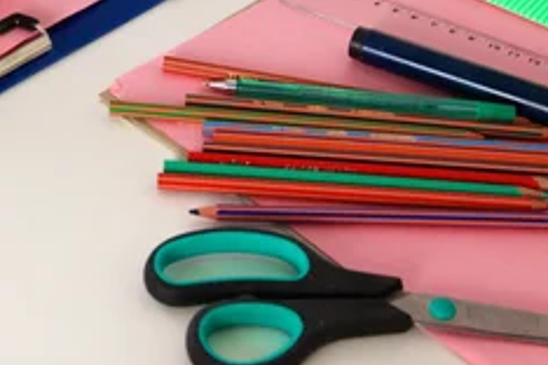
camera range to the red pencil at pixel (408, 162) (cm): 99.0
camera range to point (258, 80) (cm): 102.9
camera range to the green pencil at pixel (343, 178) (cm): 98.4
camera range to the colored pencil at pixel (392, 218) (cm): 97.3
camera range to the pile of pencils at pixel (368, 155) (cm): 99.4
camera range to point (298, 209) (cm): 97.4
